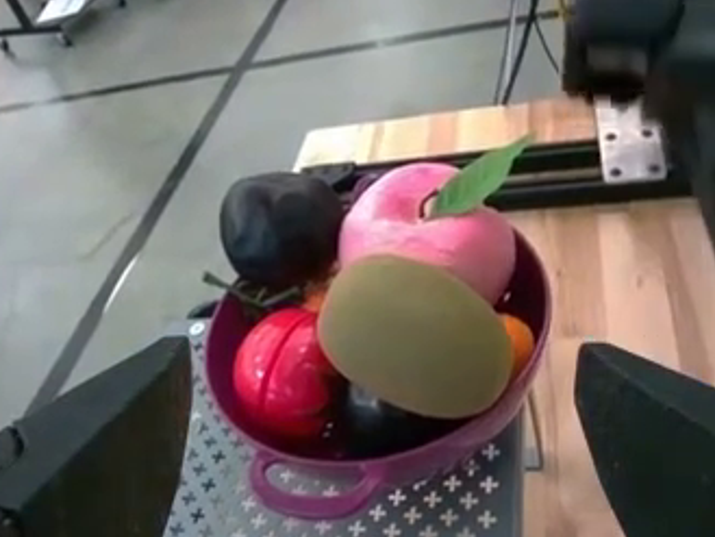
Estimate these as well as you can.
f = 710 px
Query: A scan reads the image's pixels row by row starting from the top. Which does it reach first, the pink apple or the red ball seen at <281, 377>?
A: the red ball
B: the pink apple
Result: B
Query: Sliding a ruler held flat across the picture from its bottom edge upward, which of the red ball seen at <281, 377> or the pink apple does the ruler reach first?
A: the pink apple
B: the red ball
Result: B
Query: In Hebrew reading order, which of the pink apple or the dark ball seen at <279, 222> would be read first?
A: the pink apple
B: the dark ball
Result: A
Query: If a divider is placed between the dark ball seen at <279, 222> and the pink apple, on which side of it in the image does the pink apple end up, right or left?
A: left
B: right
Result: B
